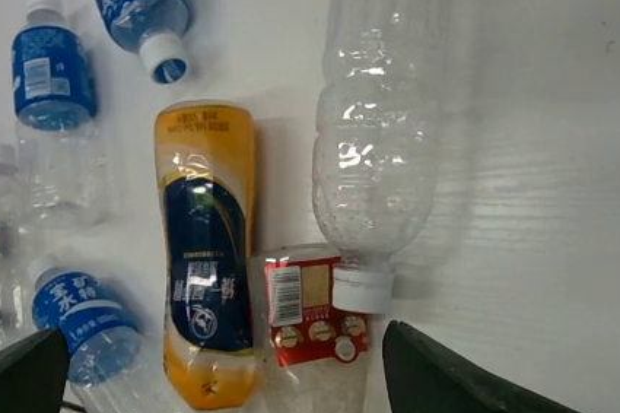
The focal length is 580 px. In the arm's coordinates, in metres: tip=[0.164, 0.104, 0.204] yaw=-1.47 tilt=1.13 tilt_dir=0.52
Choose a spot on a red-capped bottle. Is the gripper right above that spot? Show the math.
Red-capped bottle: at (311, 358)
Spot straight below the gripper: (480, 320)
Gap right in the picture ≈ -0.073 m
Gap up in the picture ≈ -0.019 m
Picture right, in the arm's axes = (cos(yaw), sin(yaw)) = (cos(-1.47), sin(-1.47)) = (0.101, -0.995)
Picture up, in the arm's axes = (-sin(yaw), cos(yaw)) = (0.995, 0.101)
Move = gap right · picture right + gap up · picture up = -0.073 · (0.101, -0.995) + (-0.019) · (0.995, 0.101) = (-0.026, 0.071) m
New position = tip + move = (0.164, 0.104) + (-0.026, 0.071) = (0.138, 0.175) m
Distance to move = √((-0.026)² + 0.071²) = 0.076 m
Lined up (within 0.02 m)? 0.076 ≥ 0.02, so no
